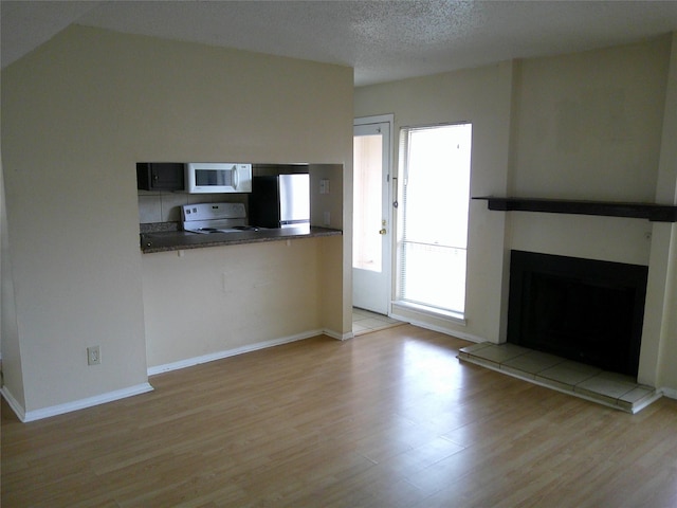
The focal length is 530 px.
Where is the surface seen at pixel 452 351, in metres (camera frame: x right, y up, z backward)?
(1.00, -0.86, -4.68)

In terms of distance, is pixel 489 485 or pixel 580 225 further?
pixel 580 225

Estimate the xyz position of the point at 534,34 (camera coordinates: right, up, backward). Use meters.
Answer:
(1.31, 1.46, -3.55)

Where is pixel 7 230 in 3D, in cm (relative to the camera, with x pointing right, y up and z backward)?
(-196, 14, -316)

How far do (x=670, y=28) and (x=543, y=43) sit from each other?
78 centimetres

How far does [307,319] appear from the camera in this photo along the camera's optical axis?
16.5ft

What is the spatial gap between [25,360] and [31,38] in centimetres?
198

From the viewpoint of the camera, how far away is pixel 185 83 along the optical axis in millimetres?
3717

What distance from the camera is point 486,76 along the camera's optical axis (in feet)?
15.1

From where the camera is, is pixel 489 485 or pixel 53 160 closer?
pixel 489 485

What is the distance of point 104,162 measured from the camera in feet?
11.2

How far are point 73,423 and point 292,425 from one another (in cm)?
136

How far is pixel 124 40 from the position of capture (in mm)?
3424

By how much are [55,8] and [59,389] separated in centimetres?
247

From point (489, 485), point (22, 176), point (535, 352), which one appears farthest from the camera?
point (535, 352)

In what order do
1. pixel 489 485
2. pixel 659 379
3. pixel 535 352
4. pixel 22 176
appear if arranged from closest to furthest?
1. pixel 489 485
2. pixel 22 176
3. pixel 659 379
4. pixel 535 352

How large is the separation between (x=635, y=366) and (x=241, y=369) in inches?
116

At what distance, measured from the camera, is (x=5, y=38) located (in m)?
2.13

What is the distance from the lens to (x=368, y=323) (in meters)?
5.52

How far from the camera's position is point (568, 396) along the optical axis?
12.3ft

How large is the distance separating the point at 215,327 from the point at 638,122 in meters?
3.57

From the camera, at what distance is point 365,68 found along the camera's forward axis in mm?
4660
